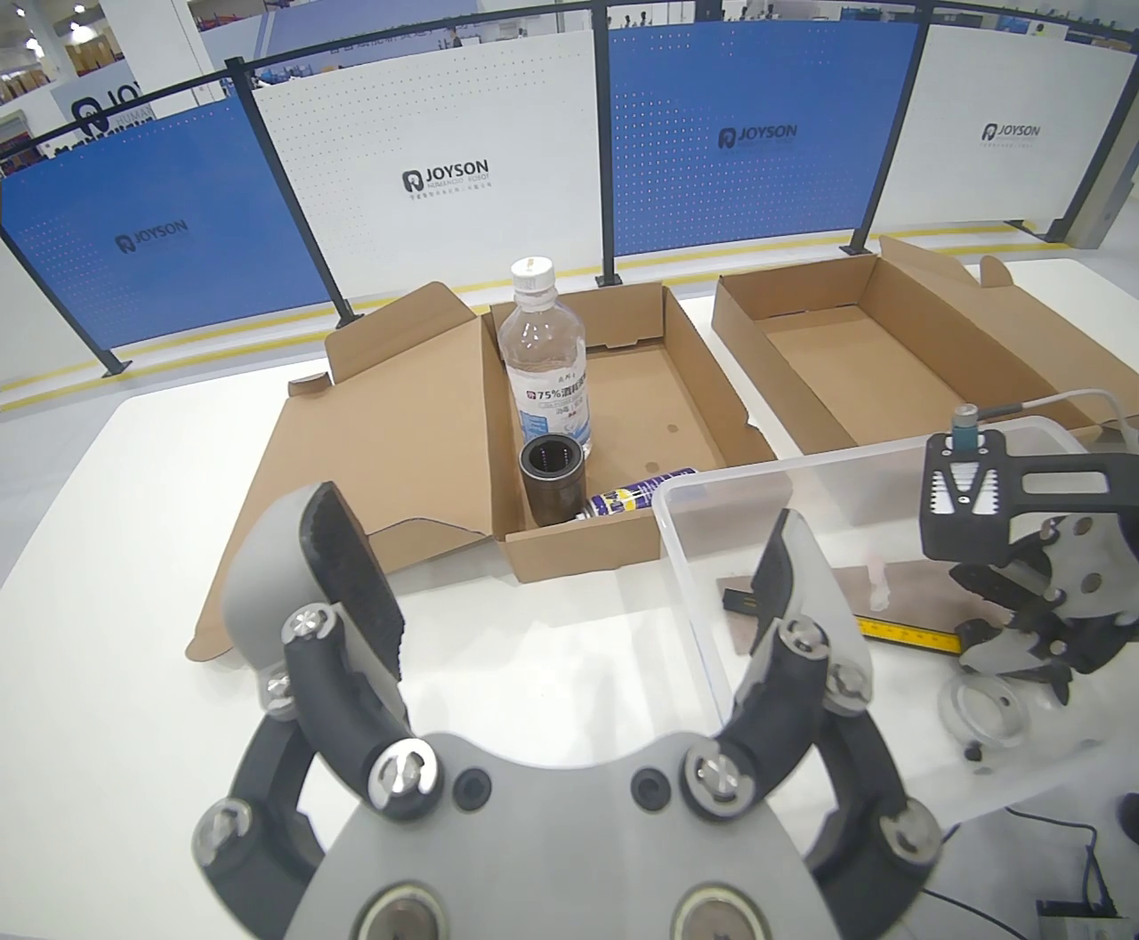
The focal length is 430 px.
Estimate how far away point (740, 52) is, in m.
1.68
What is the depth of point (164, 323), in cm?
226.1
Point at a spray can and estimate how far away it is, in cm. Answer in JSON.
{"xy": [637, 498], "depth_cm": 33.0}
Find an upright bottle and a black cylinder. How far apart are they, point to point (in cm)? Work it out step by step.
Upright bottle: pixel (543, 373), depth ≈ 32.2 cm
Black cylinder: pixel (550, 482), depth ≈ 31.9 cm
Difference across the image ≈ 8.3 cm
Depth difference = 32.2 - 31.9 = 0.3 cm
Distance = √(difference across the image² + depth difference²) = √(8.3² + 0.3²) = 8.3 cm
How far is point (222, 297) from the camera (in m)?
2.21
